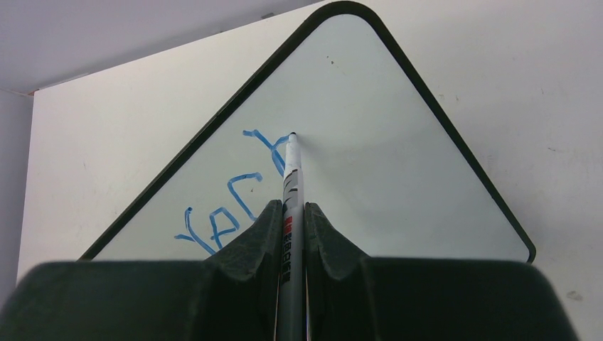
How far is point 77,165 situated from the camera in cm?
59.9

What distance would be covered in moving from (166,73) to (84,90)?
22.7 centimetres

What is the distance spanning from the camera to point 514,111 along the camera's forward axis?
32.1 centimetres

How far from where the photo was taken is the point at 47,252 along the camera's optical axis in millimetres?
603

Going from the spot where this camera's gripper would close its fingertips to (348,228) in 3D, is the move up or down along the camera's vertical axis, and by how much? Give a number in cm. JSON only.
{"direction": "down", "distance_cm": 2.3}

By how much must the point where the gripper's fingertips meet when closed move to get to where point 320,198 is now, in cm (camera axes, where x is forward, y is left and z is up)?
(5.0, -1.6, 0.0)

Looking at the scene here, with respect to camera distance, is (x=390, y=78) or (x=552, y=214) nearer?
(x=390, y=78)

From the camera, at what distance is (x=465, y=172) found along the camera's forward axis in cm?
21.2

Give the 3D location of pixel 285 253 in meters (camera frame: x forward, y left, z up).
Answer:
(0.105, 0.005, -0.028)

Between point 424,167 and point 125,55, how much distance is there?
59.2 cm

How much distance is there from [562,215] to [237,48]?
459mm

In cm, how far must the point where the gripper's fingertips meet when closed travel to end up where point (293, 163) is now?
2.2

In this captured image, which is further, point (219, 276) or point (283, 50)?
point (283, 50)

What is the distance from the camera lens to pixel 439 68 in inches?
14.03

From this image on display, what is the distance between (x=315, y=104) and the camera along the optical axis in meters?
0.166

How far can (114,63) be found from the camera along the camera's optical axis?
60.0cm

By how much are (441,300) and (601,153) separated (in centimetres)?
37.6

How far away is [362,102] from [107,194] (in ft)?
1.802

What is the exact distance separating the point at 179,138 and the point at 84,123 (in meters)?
0.260

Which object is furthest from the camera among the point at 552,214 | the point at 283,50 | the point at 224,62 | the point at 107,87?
the point at 107,87

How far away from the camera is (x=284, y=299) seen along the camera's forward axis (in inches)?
3.54

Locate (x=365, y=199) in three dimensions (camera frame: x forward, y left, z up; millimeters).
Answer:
(205, -44, -20)

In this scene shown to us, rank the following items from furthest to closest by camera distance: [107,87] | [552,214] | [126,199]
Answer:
[107,87] → [126,199] → [552,214]

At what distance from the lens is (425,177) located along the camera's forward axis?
0.206 m

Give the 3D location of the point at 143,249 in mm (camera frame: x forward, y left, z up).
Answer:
(196, 99, -51)

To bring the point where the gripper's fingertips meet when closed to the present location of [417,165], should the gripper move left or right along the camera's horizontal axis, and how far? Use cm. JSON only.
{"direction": "right", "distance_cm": 8.0}
